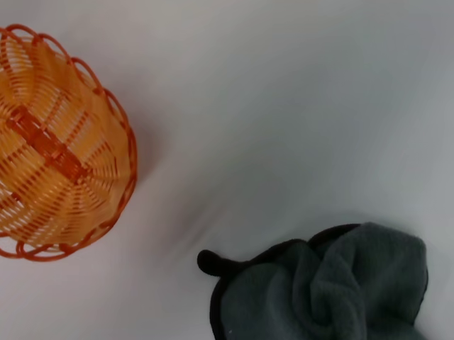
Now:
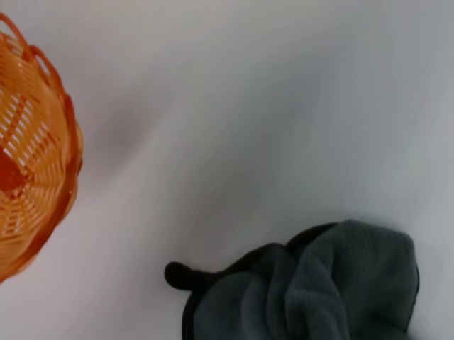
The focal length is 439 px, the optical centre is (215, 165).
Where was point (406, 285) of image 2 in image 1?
[416, 284]
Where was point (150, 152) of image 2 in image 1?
[188, 149]
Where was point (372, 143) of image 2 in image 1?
[393, 153]
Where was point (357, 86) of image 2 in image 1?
[383, 100]
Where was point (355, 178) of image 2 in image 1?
[375, 184]
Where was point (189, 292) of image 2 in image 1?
[217, 278]
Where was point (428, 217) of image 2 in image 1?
[440, 224]
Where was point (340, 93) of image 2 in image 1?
[367, 105]
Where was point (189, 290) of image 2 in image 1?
[218, 276]
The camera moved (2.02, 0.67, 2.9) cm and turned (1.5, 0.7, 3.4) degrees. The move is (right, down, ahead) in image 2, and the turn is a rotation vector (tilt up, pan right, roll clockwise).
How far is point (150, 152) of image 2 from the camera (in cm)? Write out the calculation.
Match in image 1: (188, 149)
Lens distortion: small
Corrected for the turn = (188, 149) rotated by (-1.5, -0.7, -3.4) degrees = (182, 162)
Shift in x = 182 - 150 = 32 px
Pixels from centre = 182 - 215 = -33 px
Depth = (focal length * move right - pixels from centre * move ahead) / shift = (439 * 2.02 - (-33) * 2.9) / 32 = (886.78 - (-95.7)) / 32 = 982.48 / 32 = 30.7 cm
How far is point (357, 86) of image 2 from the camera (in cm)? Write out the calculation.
Match in image 1: (383, 100)
Lens distortion: small
Corrected for the turn = (383, 100) rotated by (-1.5, -0.7, -3.4) degrees = (372, 102)
Shift in y = 102 - 86 = 16 px
Pixels from centre = 102 - 165 = -63 px
Depth = (focal length * move down - pixels from centre * move ahead) / shift = (439 * 0.67 - (-63) * 2.9) / 16 = (294.13 - (-182.7)) / 16 = 476.83 / 16 = 29.8 cm
